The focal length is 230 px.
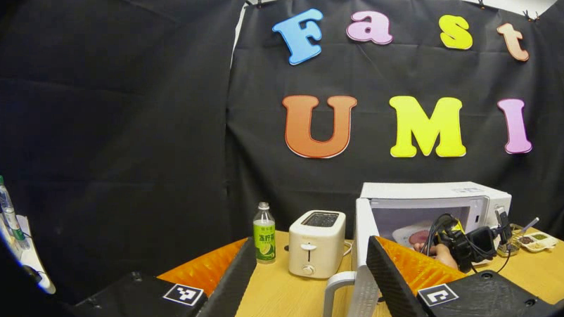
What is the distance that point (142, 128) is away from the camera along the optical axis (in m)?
0.66

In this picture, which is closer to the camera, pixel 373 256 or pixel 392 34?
pixel 373 256

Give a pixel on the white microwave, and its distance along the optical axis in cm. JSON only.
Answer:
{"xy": [434, 194], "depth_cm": 44.4}

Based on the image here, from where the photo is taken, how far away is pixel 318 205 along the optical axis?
0.86 m

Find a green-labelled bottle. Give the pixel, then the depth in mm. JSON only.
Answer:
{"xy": [263, 233], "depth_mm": 555}

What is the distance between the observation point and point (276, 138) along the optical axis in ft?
3.00

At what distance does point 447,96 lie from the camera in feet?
2.35

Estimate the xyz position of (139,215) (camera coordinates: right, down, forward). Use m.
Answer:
(-0.501, 0.227, 0.645)

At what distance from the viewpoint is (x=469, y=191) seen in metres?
0.42

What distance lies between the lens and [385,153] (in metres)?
0.81

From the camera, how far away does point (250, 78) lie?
3.069 ft

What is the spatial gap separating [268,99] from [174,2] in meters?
0.66

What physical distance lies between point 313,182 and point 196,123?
0.53 meters

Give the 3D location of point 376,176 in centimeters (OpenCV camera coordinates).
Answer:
(36.2, 8.5, 81.1)

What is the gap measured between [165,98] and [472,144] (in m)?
1.20

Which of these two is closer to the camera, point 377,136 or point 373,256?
point 373,256

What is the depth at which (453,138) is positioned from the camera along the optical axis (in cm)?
70.4

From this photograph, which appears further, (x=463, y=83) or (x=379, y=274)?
(x=463, y=83)

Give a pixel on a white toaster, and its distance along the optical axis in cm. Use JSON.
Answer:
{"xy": [316, 241], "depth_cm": 47.1}

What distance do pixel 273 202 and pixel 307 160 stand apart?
24.4 cm
